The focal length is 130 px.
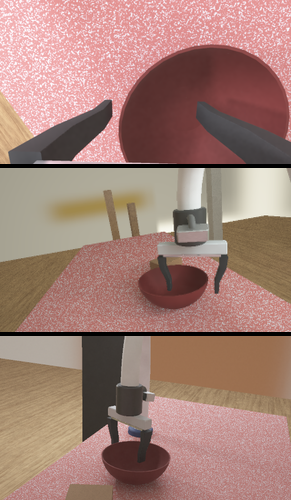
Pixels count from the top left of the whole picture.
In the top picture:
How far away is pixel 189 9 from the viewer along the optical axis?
0.17 meters

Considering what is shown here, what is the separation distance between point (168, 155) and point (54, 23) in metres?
0.25

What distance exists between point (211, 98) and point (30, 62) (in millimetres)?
273

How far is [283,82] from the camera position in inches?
7.66

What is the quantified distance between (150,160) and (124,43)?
0.17 metres

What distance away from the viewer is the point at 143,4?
17.0 centimetres

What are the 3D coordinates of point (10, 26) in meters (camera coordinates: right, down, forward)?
(-0.185, -0.076, 0.172)

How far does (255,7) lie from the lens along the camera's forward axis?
0.568ft

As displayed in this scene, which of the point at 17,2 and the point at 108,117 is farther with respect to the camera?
the point at 17,2

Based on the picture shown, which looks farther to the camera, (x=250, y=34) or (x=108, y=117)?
(x=250, y=34)

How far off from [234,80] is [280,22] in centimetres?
11.2

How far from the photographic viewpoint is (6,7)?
6.57 inches

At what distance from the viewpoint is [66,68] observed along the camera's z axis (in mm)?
184

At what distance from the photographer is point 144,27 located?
6.91 inches

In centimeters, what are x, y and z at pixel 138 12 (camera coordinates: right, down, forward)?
(-1.0, -9.5, 17.1)

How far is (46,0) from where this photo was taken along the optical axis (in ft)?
0.55

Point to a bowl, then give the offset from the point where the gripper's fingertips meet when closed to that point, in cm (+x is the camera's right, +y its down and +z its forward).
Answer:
(176, 96), offset (3.6, -1.2, 3.6)
